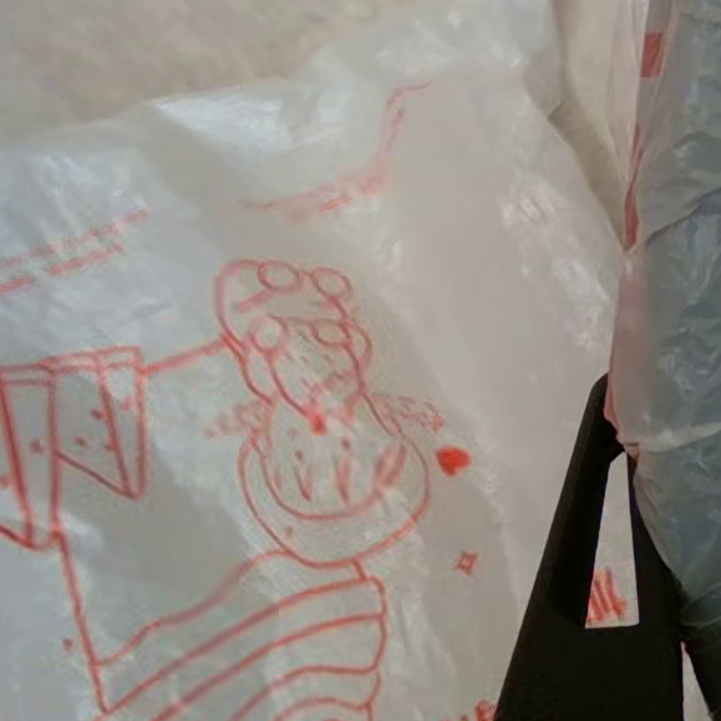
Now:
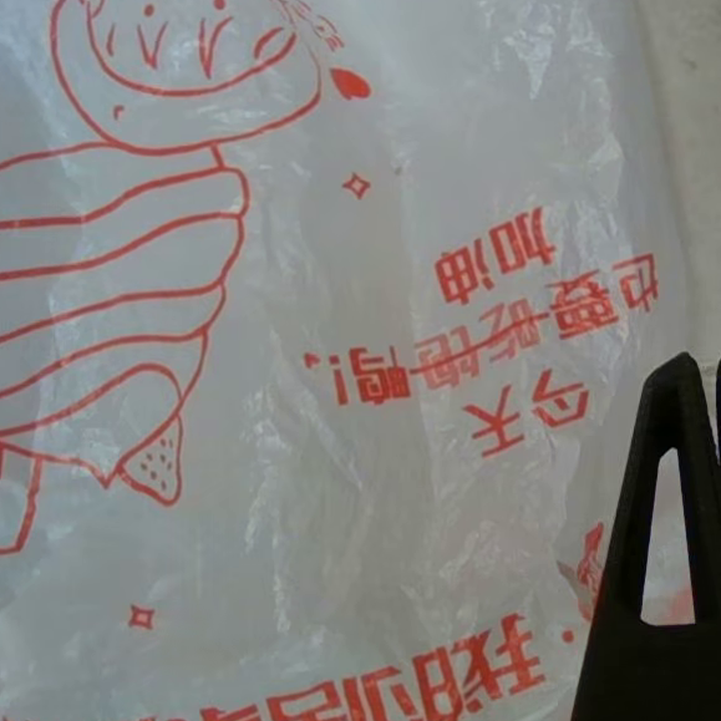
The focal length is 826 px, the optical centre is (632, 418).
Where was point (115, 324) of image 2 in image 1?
[310, 687]
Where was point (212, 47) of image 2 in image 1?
[345, 480]
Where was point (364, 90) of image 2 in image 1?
[464, 460]
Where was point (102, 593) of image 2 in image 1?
out of view
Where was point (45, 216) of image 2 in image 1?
[254, 614]
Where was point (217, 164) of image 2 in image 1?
[359, 575]
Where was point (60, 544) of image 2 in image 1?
out of view
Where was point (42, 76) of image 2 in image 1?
[239, 503]
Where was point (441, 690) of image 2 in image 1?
out of view
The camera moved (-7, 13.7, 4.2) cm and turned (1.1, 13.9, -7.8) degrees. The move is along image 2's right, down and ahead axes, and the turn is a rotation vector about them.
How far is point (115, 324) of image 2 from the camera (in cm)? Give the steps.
Same point in image 1: (310, 687)
Lens distortion: small
Corrected for the turn = (310, 687) rotated by (-1.1, -13.9, 7.8) degrees = (4, 677)
Parallax in y = 677 − 324 = 353 px
Pixels from centre = 677 − 418 = 259 px
Depth = (focal length × move down − pixels from centre × move ahead) / parallax = (826 × 13.7 − 259 × 4.2) / 353 = (11316.2 − 1087.8) / 353 = 10228.4 / 353 = 29.0 cm
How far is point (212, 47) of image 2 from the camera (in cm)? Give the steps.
Same point in image 1: (345, 480)
Lens distortion: small
Corrected for the turn = (345, 480) rotated by (-1.1, -13.9, 7.8) degrees = (86, 445)
Parallax in y = 445 − 47 = 398 px
Pixels from centre = 445 − 418 = 27 px
Depth = (focal length × move down − pixels from centre × move ahead) / parallax = (826 × 13.7 − 27 × 4.2) / 398 = (11316.2 − 113.4) / 398 = 11202.8 / 398 = 28.1 cm
